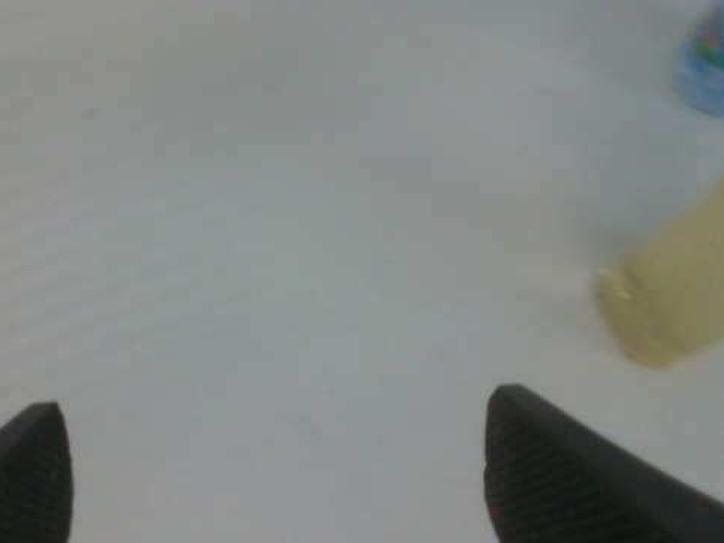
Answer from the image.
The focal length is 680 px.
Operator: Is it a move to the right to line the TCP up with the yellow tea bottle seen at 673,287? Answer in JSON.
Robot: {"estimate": true}
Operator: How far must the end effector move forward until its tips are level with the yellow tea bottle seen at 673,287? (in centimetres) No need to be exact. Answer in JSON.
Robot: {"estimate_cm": 21}
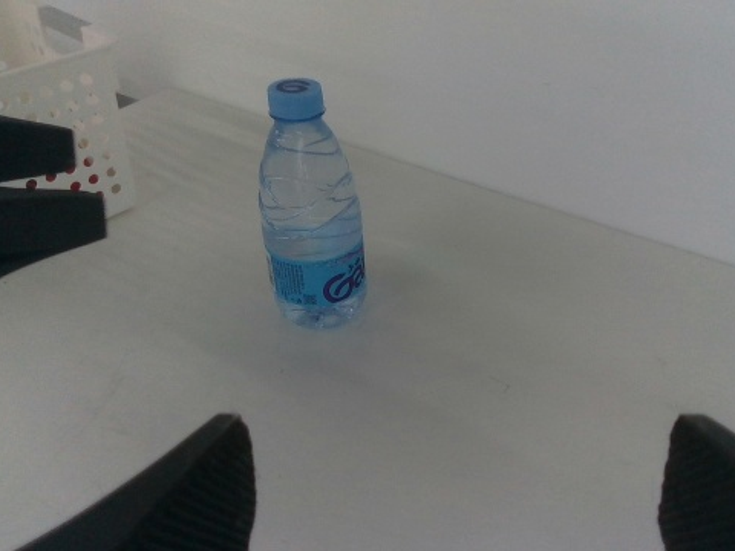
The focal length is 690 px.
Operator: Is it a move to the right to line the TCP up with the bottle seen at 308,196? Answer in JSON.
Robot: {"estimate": false}
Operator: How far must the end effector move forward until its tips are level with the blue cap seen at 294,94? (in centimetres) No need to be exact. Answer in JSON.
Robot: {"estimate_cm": 30}
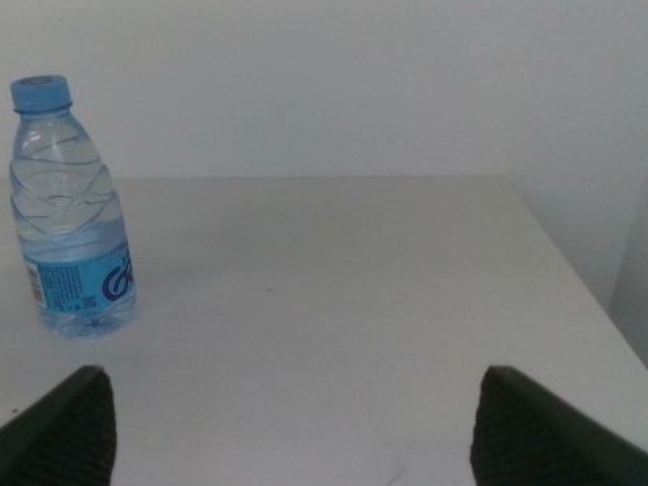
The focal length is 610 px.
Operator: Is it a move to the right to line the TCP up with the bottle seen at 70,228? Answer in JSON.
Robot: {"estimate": false}
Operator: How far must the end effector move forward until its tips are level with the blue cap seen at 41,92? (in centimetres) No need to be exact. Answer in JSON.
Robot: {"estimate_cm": 24}
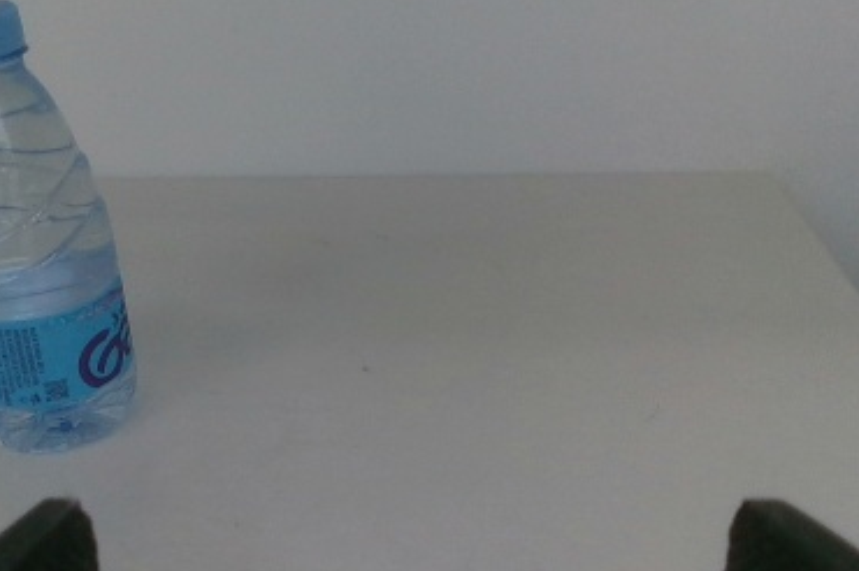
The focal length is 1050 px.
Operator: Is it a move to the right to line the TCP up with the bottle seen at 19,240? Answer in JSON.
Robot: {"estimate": false}
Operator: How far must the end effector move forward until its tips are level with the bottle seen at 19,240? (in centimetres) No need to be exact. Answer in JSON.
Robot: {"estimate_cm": 25}
